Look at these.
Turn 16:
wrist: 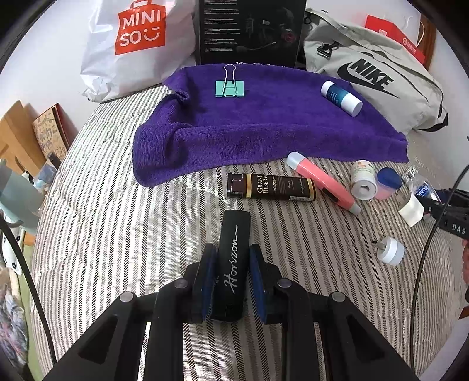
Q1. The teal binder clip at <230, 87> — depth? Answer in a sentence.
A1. In this image, the depth of the teal binder clip at <230, 87> is roughly 22.4 centimetres.

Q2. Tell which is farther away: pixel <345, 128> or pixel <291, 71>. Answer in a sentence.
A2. Comparing pixel <291, 71> and pixel <345, 128>, the more distant object is pixel <291, 71>.

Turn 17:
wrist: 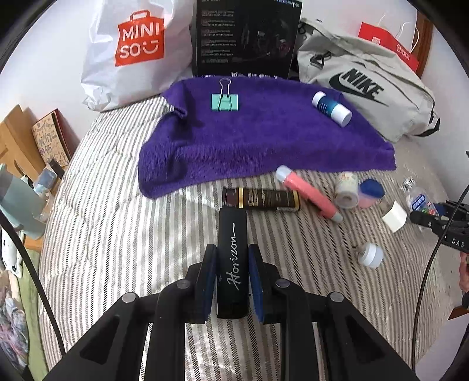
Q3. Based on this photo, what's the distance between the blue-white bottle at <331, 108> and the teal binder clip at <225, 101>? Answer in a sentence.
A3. The actual distance between the blue-white bottle at <331, 108> and the teal binder clip at <225, 101> is close to 18.9 centimetres.

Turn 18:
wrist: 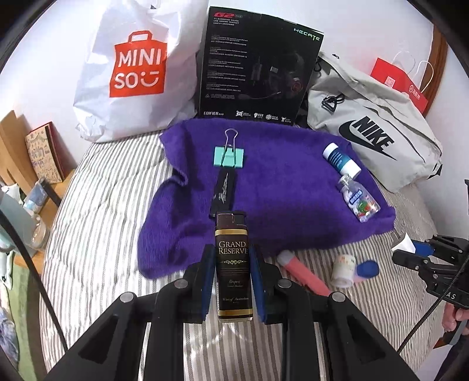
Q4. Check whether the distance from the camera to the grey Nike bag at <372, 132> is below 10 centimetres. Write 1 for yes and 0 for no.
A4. 0

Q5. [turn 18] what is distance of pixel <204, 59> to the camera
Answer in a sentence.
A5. The scene depth at pixel <204, 59> is 23.3 centimetres.

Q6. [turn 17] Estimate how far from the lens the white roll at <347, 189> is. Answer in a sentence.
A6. The white roll at <347, 189> has a depth from the camera of 16.0 centimetres.

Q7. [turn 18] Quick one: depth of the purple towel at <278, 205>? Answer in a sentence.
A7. The estimated depth of the purple towel at <278, 205> from the camera is 22.7 centimetres.

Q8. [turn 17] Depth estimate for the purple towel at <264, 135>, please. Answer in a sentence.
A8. Looking through the camera, the purple towel at <264, 135> is about 22.6 centimetres away.

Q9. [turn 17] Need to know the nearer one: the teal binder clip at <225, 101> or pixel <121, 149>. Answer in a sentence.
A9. In the comparison between the teal binder clip at <225, 101> and pixel <121, 149>, the closer to the camera is pixel <121, 149>.

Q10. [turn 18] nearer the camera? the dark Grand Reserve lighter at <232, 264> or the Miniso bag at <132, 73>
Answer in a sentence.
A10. Between the dark Grand Reserve lighter at <232, 264> and the Miniso bag at <132, 73>, the one more in the foreground is the dark Grand Reserve lighter.

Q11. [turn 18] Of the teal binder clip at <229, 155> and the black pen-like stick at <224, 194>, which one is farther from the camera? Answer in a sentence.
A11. Seen from the camera, of the black pen-like stick at <224, 194> and the teal binder clip at <229, 155> the further one is the teal binder clip.

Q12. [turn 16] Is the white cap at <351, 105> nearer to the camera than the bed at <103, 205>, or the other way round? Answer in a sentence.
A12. Of the bed at <103, 205> and the white cap at <351, 105>, the one in front from the camera's view is the bed.

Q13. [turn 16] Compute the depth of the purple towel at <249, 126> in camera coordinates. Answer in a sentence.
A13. The purple towel at <249, 126> is at a depth of 14.1 centimetres.

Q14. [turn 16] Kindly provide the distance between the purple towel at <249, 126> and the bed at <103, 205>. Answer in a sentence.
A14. Measured in 3D, the distance from the purple towel at <249, 126> to the bed at <103, 205> is 15.6 centimetres.

